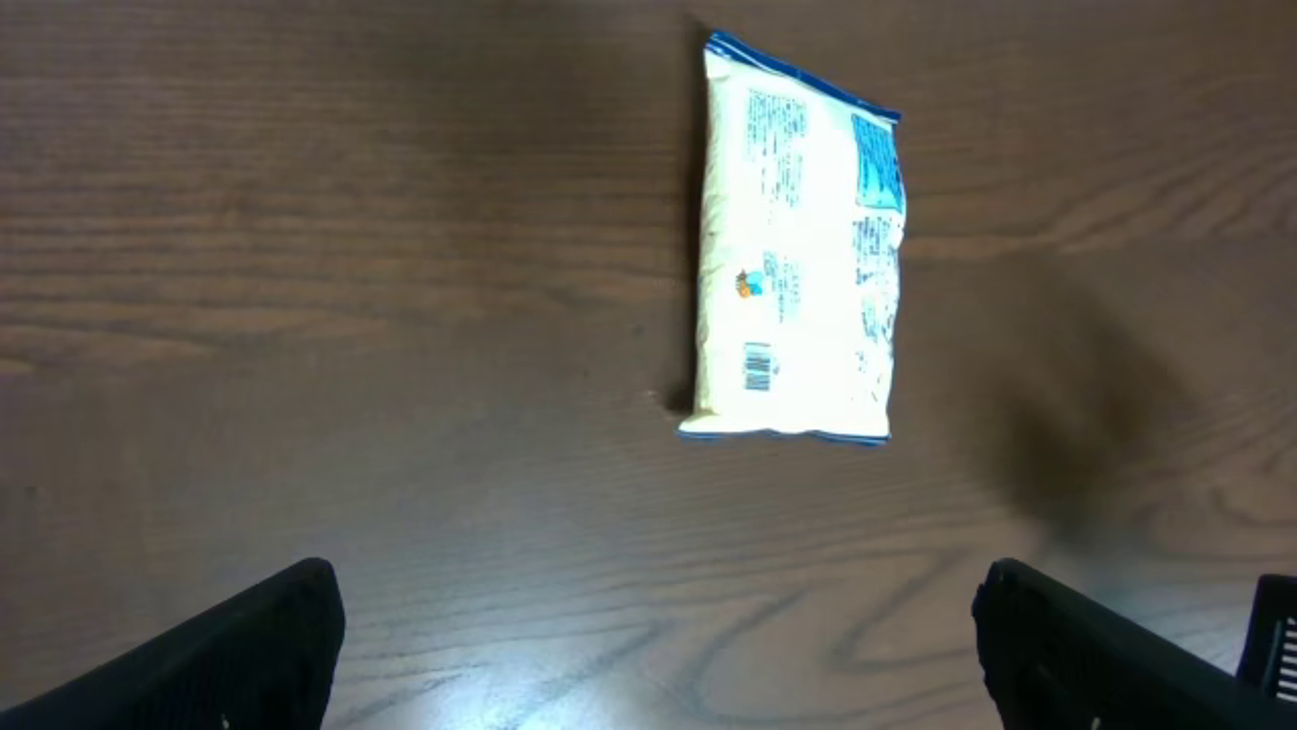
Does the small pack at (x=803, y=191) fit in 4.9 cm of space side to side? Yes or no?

No.

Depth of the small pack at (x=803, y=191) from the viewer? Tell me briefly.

The distance between the lens and the small pack at (x=803, y=191) is 35.1 cm.

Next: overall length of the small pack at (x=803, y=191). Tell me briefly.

Measured along its longest side, the small pack at (x=803, y=191) is about 20.1 cm.

